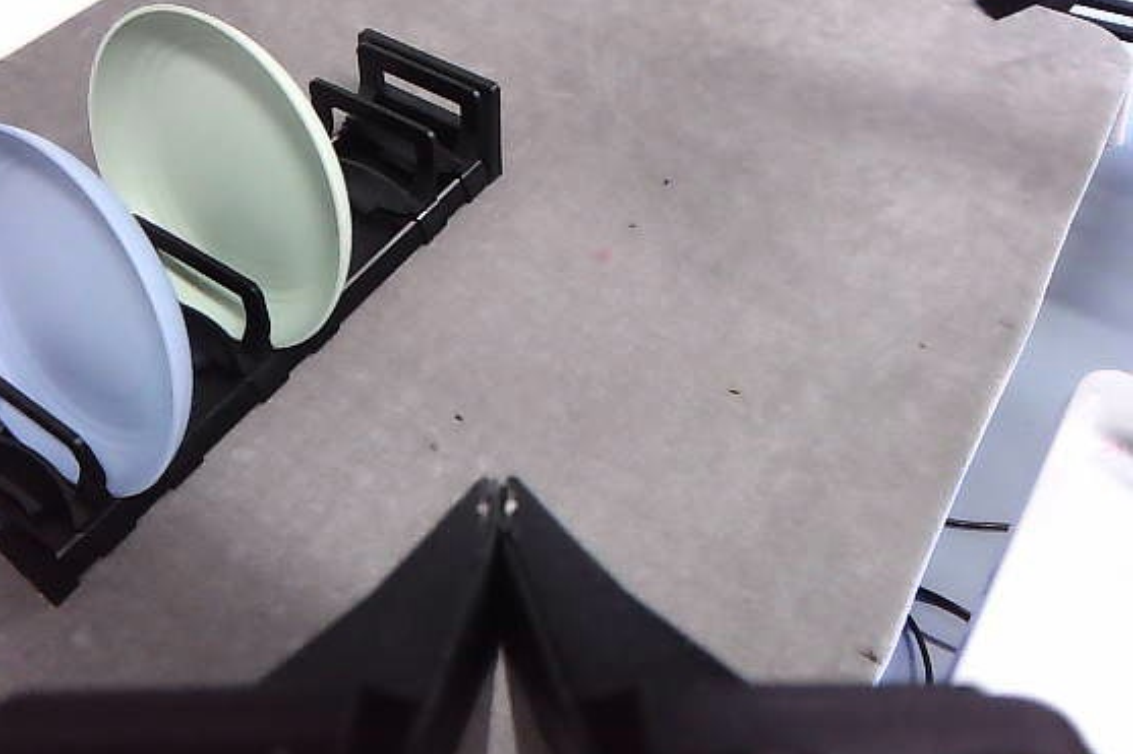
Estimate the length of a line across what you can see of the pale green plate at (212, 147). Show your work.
Actual span ≈ 19.1 cm
Edges: (104, 41), (347, 270)
Apparent span = √((347 - 104)² + (270 - 41)²) = 334 px
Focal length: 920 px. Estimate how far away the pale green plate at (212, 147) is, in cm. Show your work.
Depth = focal length · actual span / apparent span = 920 · 19.1 / 334 = 52.6 cm
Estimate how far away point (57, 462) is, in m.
0.50
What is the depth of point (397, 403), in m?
0.55
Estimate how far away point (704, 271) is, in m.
0.61
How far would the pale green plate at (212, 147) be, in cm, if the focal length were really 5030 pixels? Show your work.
Depth = focal length · actual span / apparent span = 5030 · 19.1 / 334 = 287.6 cm
